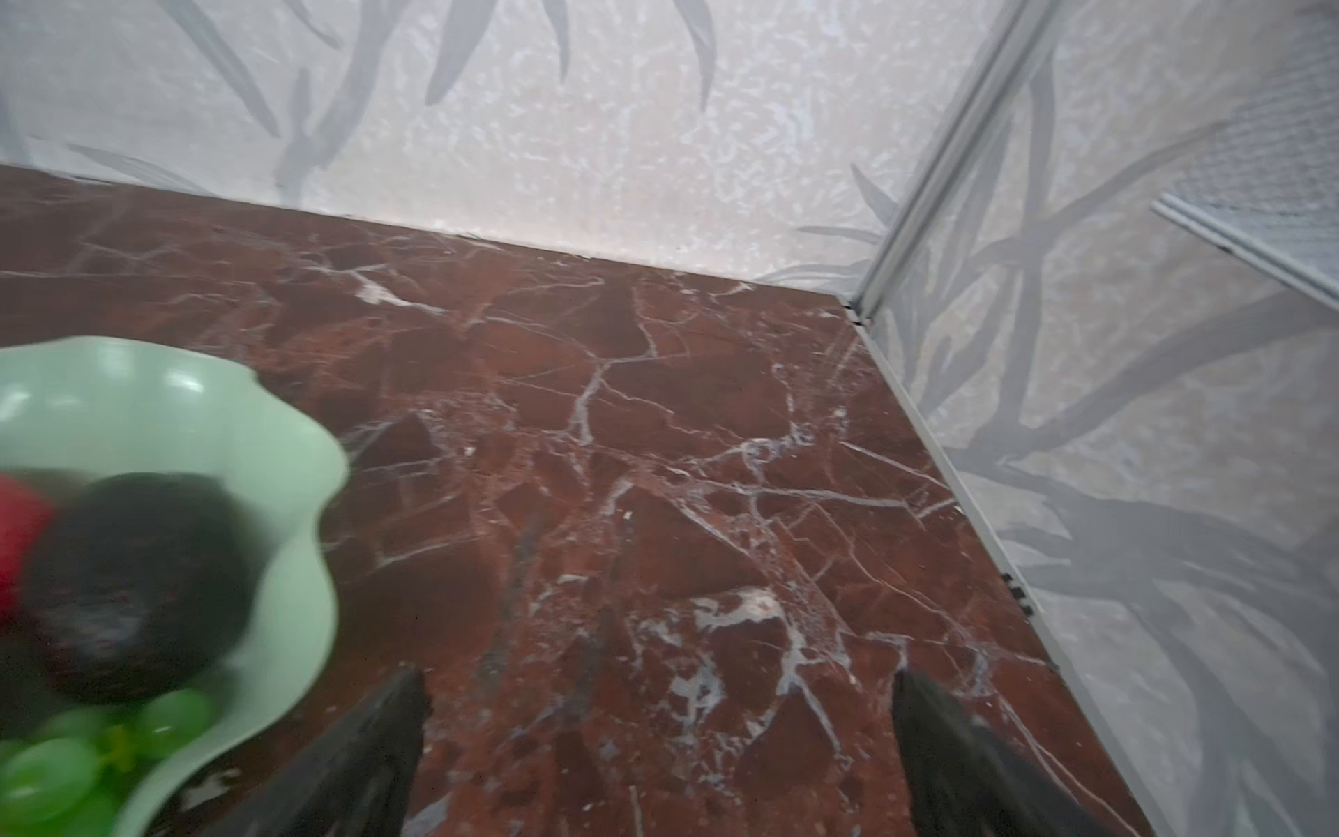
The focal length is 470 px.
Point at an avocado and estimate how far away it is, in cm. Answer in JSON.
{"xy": [132, 577], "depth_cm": 15.9}
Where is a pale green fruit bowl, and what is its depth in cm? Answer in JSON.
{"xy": [109, 405], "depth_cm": 19.4}
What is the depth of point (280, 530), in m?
0.182
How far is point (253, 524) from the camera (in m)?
0.188
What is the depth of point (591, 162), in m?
0.446
